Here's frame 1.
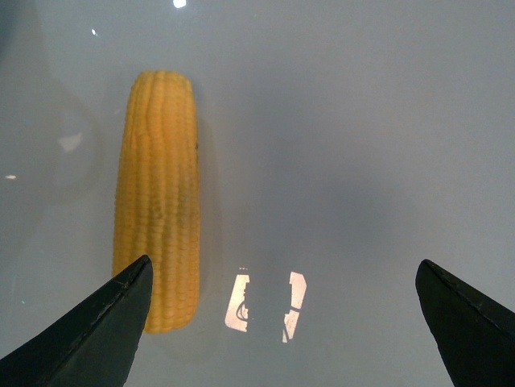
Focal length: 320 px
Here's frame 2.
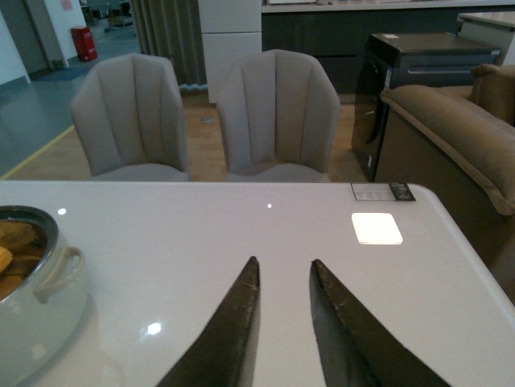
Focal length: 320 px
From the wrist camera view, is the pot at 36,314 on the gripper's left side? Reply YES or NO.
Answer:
YES
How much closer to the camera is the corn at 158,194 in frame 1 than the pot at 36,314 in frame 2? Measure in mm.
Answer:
193 millimetres
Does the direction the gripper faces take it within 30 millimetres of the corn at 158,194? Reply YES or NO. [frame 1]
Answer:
NO
